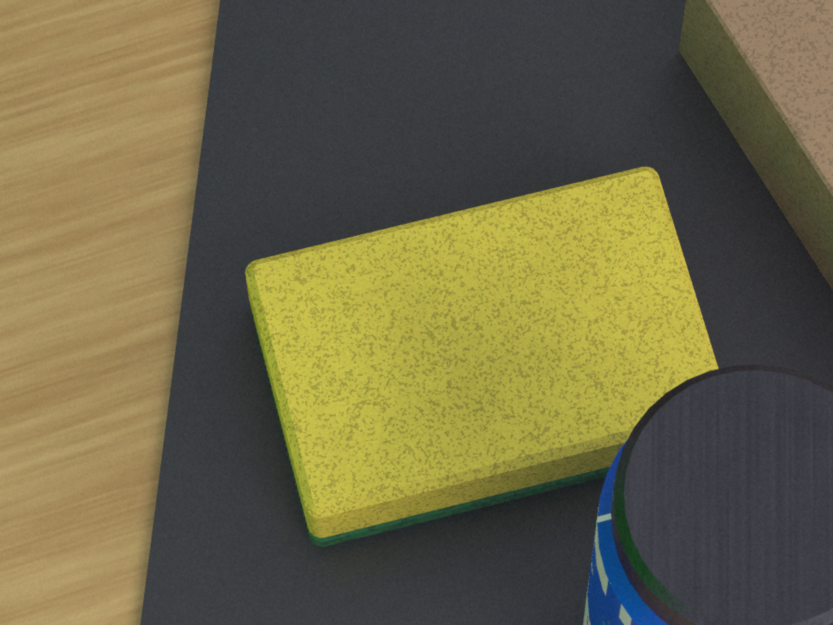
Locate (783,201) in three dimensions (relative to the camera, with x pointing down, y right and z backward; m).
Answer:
(-0.027, 0.089, -0.824)

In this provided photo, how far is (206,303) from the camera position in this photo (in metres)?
0.82

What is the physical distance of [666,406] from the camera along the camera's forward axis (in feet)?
2.23

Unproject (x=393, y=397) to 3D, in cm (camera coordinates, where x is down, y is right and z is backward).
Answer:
(2.0, -0.5, -78.7)

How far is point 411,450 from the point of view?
30.78 inches

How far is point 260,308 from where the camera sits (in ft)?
2.61

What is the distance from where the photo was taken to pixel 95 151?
84.0 centimetres

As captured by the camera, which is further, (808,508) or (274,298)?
(274,298)

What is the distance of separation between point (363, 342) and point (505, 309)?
34 millimetres

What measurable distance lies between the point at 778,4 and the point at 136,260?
0.546 ft

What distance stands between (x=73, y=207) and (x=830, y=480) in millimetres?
237

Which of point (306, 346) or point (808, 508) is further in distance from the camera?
point (306, 346)

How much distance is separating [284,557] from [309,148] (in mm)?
105

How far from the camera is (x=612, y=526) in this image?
2.239 feet

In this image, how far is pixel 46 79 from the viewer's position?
84.7 centimetres

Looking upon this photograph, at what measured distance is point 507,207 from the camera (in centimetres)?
80.3

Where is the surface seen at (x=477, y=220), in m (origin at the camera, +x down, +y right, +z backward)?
(-0.022, 0.014, -0.802)

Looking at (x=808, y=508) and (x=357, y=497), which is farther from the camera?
(x=357, y=497)

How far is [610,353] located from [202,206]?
111 mm

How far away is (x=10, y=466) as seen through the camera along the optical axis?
81.0cm

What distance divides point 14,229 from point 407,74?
0.10m
